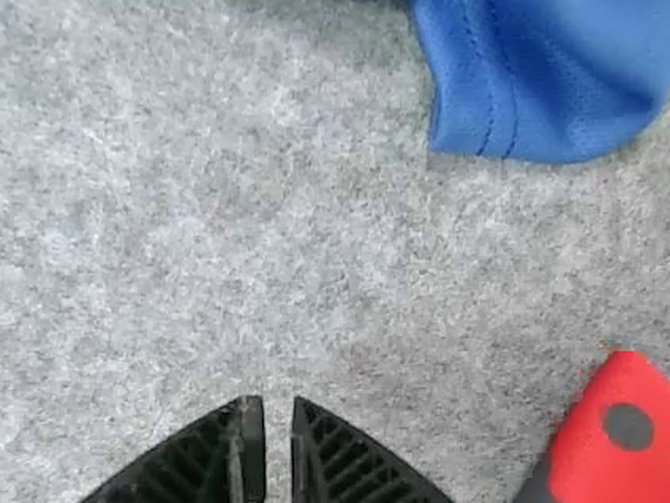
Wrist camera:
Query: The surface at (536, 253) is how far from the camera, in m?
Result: Depth: 0.162 m.
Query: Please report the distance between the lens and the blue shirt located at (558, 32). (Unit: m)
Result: Estimated at 0.140 m.
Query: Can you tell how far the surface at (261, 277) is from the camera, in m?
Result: Depth: 0.155 m.
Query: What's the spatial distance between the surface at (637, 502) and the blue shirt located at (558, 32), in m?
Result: approx 0.100 m
